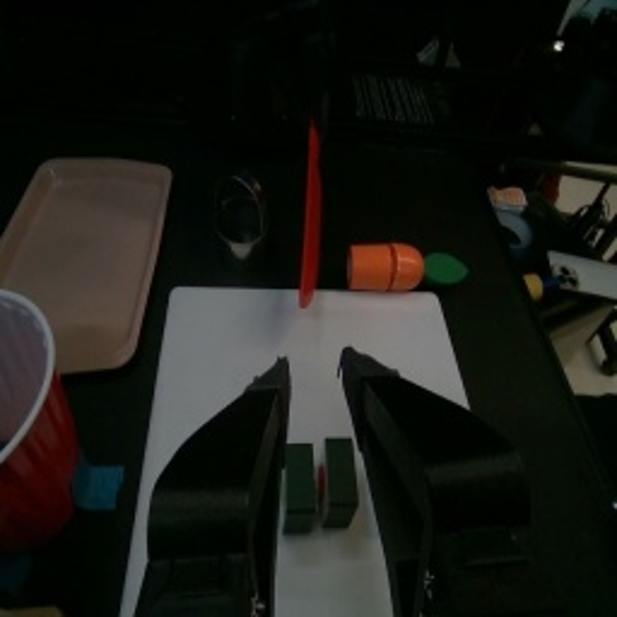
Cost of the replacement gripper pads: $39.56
Give me the range from the camera to the toy carrot at [386, 268]. -> 0.354 m.
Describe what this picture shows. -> A black two-fingered gripper reaches over a white board on a dark table, with several household and toy objects around it.
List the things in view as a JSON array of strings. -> ["black gripper", "white board", "red cup", "pinkish tray", "orange toy carrot with a green top", "long thin red object", "dark green blocks", "blue tape", "dark table"]
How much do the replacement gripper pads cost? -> The replacement gripper pads cost $39.56.
Quick one: depth of the spot at pixel [336, 389]? -> 0.315 m.
Find which of the spot at pixel [541, 273] and the spot at pixel [6, 295] lies farther from the camera. -> The spot at pixel [541, 273].
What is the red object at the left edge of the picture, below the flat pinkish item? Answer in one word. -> Cup
What depth does the camera see the spot at pixel [136, 567] at? -> 0.239 m.
